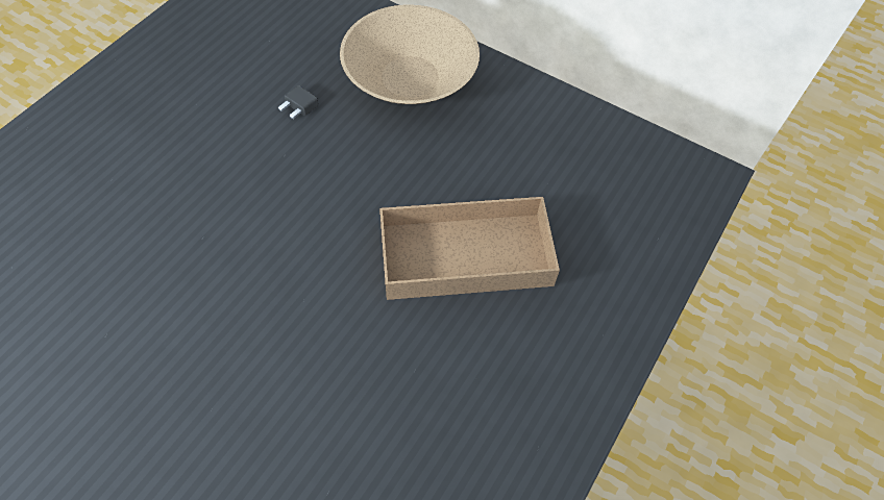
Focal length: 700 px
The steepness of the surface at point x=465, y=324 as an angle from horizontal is 0 degrees.
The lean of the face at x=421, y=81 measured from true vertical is 90 degrees.
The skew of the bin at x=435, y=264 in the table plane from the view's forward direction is 81 degrees.
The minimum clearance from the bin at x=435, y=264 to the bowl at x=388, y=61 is 6 in.
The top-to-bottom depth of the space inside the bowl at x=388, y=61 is 2 in.
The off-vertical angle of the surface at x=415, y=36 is 50 degrees.
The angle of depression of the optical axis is 59 degrees.
